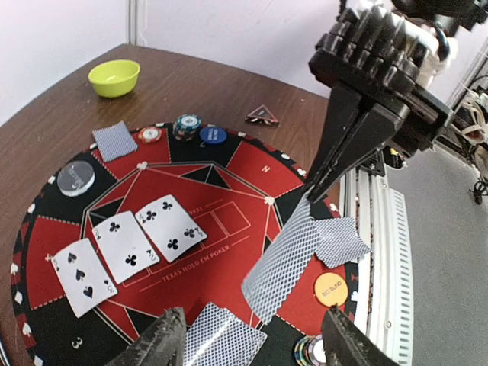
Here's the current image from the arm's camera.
- Which way, and how far, should the hand shift sideways to be centered on the white-faced playing card at x=127, y=252 (cm)? Tell me briefly.
- 15.2 cm left or so.
- how far till the fingertips are even with the white-faced playing card at x=127, y=252
Give it in cm. Tell me briefly.
- Something like 15.8 cm.
